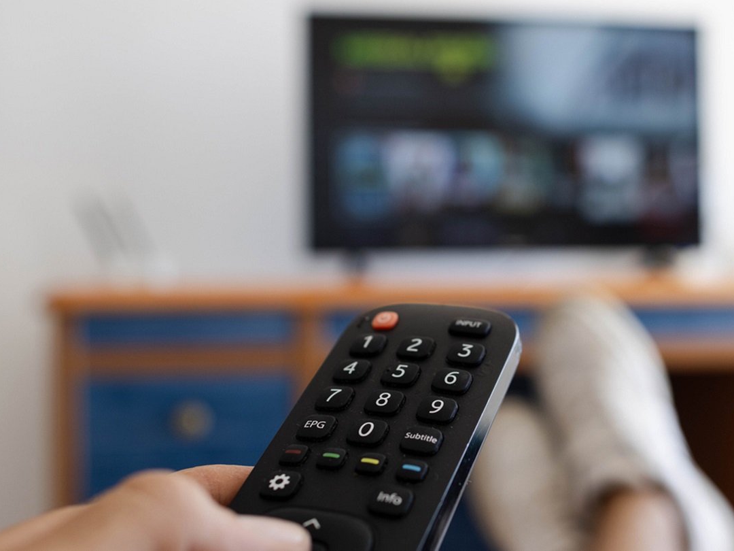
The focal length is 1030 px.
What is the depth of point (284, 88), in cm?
219.1
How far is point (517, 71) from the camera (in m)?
2.070
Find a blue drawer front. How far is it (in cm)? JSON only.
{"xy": [190, 329], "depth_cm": 169.5}
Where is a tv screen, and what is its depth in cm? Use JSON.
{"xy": [502, 135], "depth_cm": 206.9}
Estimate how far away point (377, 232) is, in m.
2.036
